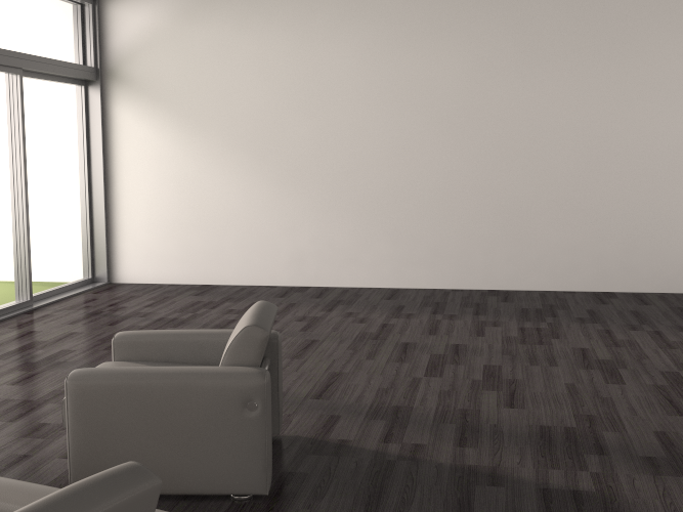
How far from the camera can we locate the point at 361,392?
5.38 meters

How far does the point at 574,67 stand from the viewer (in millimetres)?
8921

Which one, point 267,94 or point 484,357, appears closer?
point 484,357

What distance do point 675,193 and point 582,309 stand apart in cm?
172

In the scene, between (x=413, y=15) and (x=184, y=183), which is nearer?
(x=413, y=15)

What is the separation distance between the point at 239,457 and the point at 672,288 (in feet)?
21.3

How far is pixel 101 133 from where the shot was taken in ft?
31.8

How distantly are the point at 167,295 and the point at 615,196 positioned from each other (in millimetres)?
4532

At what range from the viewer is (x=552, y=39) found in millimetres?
8928

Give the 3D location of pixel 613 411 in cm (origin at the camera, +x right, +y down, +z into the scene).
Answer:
(147, 84, 501)

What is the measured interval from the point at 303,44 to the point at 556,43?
251 centimetres

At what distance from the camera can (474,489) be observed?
3851 millimetres

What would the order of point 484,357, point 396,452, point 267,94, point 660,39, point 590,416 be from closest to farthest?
point 396,452
point 590,416
point 484,357
point 660,39
point 267,94

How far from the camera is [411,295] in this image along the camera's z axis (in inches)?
353

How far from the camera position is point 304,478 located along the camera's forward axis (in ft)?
13.0

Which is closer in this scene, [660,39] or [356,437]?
[356,437]

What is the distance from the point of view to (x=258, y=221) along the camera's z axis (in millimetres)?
9625

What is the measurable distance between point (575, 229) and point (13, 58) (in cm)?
557

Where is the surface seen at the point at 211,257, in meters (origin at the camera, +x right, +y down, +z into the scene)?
(-1.41, 0.02, 9.76)

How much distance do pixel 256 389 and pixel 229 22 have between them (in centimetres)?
657

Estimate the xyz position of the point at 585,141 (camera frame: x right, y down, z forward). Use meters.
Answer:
(2.37, -1.11, 8.98)

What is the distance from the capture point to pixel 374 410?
16.5 feet

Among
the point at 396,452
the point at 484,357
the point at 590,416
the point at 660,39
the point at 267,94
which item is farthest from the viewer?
the point at 267,94
